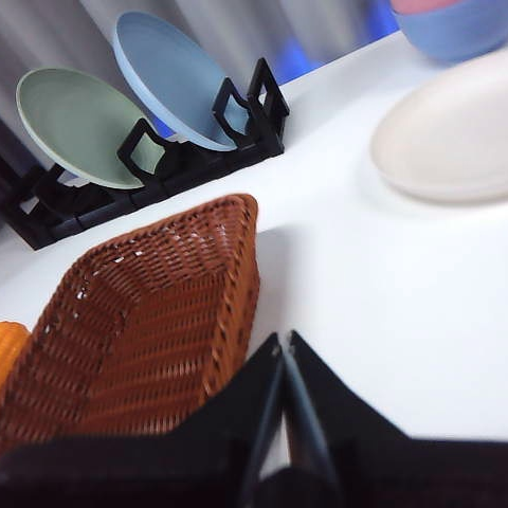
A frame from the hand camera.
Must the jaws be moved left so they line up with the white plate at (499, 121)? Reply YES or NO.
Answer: NO
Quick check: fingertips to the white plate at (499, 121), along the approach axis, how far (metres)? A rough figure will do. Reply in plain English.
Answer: In the pointing direction, the distance still to close between the jaws and the white plate at (499, 121) is 0.32 meters.
